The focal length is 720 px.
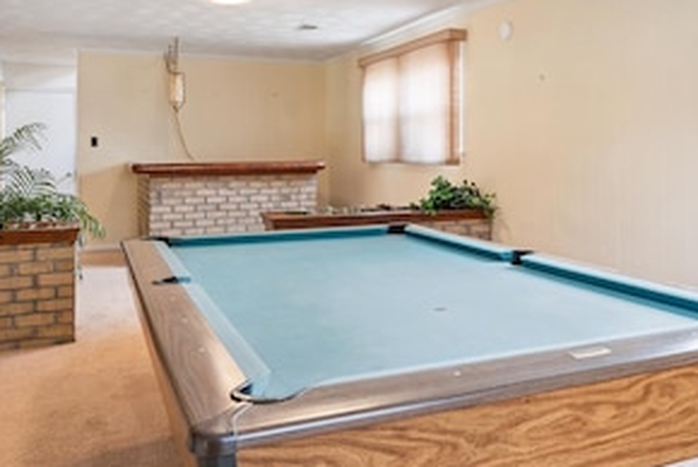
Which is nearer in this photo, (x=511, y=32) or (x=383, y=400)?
(x=383, y=400)

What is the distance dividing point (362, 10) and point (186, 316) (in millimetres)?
4413

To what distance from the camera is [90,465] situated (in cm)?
281

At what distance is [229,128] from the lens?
8562 mm

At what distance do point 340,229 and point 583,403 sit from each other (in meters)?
2.37

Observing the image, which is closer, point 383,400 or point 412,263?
point 383,400

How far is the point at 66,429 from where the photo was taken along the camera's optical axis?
319 cm

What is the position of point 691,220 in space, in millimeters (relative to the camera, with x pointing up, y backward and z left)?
(60, -3242, -1653)

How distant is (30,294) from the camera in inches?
176

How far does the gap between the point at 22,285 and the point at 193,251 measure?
181cm

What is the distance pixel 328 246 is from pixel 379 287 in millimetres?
995

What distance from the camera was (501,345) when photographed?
1.45 meters

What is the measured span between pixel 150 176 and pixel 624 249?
521cm

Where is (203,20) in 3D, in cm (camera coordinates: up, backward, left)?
(182, -628, 119)

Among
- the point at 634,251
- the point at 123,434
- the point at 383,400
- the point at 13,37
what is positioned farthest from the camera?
the point at 13,37

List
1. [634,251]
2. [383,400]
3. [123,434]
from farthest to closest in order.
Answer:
[634,251], [123,434], [383,400]

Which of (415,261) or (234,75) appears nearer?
(415,261)

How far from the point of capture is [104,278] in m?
6.64

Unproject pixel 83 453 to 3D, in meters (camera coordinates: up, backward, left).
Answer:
(-0.79, -2.93, 0.94)

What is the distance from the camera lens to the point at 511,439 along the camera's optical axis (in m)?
1.16

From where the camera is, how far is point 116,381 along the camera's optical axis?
12.4 feet

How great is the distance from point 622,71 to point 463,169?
198 centimetres

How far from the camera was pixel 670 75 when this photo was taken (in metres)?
3.32
